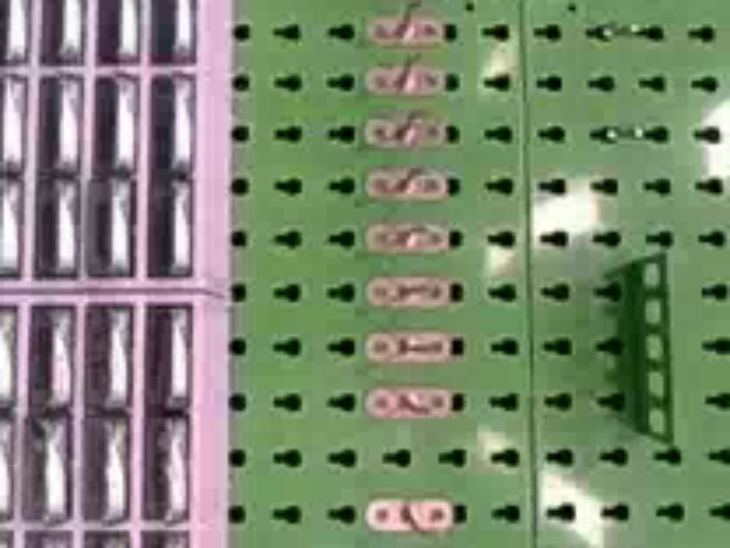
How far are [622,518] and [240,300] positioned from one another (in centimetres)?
41.1

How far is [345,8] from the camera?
0.721 meters

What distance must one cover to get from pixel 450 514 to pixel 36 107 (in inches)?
19.18

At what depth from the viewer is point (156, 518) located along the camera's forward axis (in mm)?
532

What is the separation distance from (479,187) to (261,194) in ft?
0.667

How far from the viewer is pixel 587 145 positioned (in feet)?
2.369

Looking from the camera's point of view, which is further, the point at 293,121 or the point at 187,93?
the point at 293,121

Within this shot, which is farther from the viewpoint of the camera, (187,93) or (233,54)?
(233,54)

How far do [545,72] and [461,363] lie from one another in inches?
11.30

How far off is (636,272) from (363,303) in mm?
249

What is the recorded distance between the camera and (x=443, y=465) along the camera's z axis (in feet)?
2.271

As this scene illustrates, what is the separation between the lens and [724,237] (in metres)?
0.725

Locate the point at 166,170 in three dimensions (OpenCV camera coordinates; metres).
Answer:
(-0.147, -0.077, 0.553)

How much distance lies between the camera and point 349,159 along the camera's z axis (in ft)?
2.331

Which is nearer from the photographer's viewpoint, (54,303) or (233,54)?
(54,303)

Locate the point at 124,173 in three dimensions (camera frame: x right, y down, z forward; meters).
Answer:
(-0.177, -0.074, 0.548)

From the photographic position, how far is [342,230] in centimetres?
70.4

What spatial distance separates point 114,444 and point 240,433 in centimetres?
17.3

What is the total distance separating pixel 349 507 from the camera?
707 millimetres

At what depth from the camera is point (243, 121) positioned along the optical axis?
70.8 cm

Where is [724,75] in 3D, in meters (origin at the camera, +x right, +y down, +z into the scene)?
(0.341, -0.189, 0.734)
